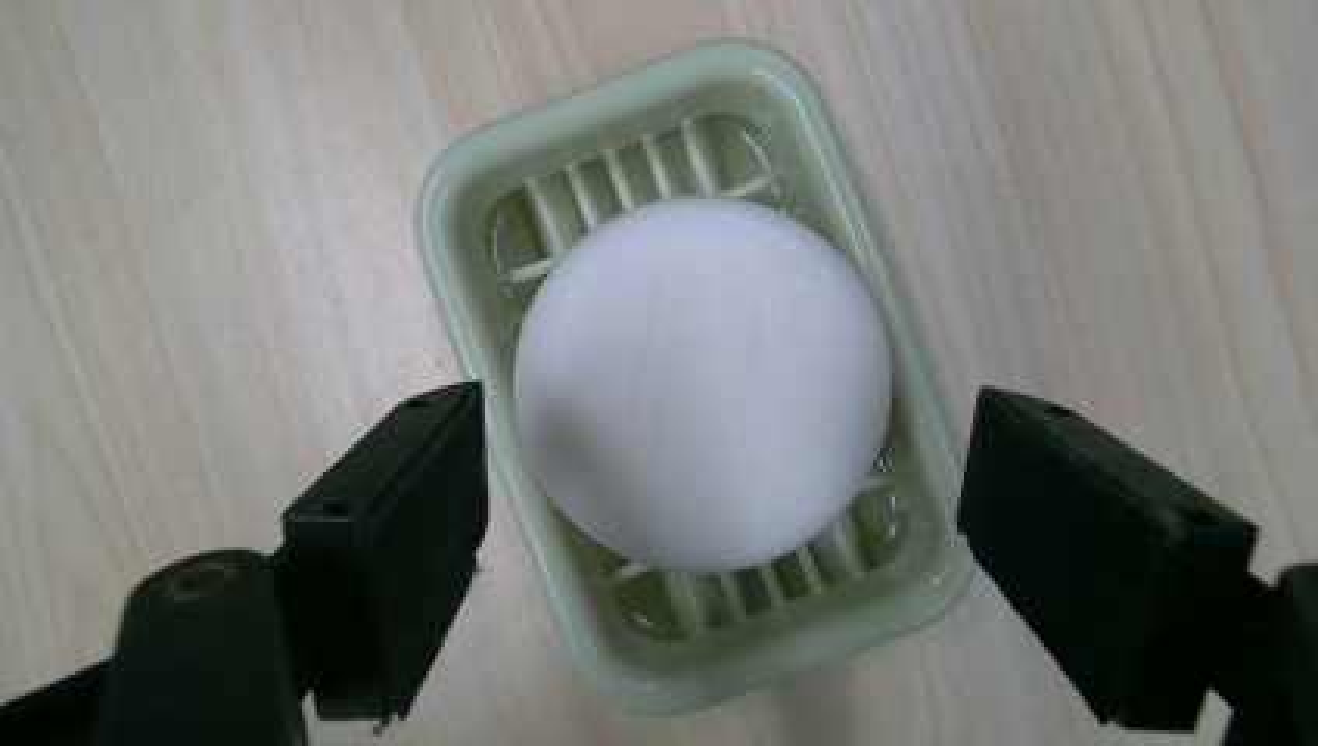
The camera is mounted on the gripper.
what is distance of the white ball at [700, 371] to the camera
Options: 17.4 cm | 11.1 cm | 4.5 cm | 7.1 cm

11.1 cm

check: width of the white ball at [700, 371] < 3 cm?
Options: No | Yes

No

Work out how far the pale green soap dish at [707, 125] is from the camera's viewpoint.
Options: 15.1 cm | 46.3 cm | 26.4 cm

15.1 cm

